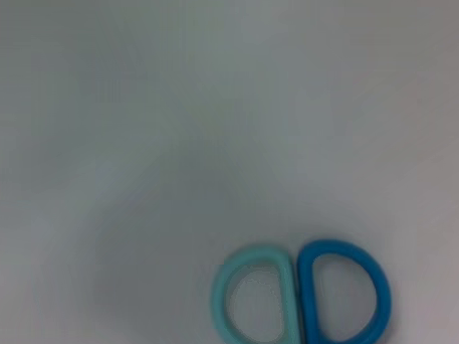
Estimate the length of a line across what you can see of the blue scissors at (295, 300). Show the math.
True span ~ 5.4 cm
Opposite edges: (211, 300), (391, 300)
Span in pixels = 391 - 211 = 180 px
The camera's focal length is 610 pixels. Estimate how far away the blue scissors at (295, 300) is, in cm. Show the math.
Distance = focal length * true span / span in pixels = 610 * 5.4 / 180 = 18.3 cm
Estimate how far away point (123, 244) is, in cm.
19.5
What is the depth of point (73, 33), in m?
0.201
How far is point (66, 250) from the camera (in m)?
0.196
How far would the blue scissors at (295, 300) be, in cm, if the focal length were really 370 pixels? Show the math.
Distance = focal length * true span / span in pixels = 370 * 5.4 / 180 = 11.1 cm
